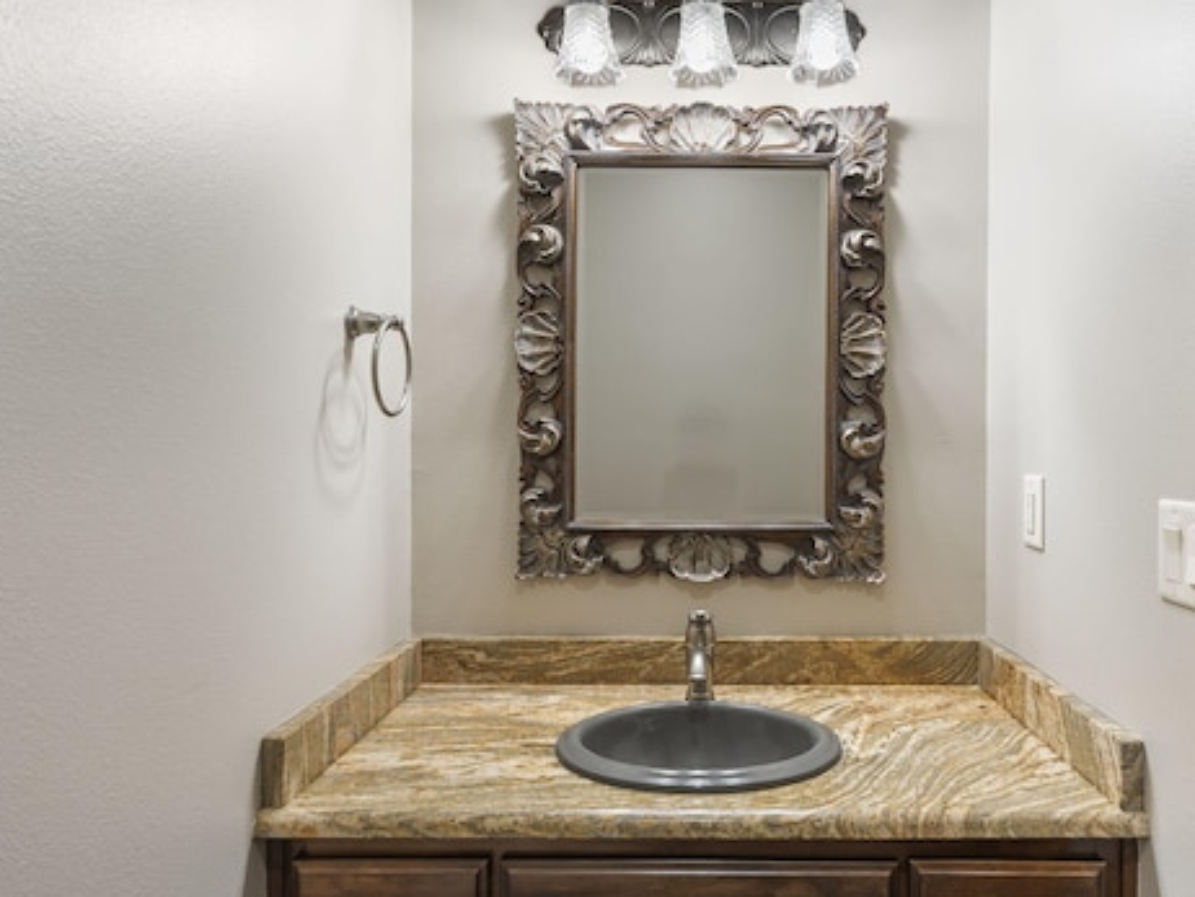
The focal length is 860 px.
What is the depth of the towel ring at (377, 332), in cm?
141.7
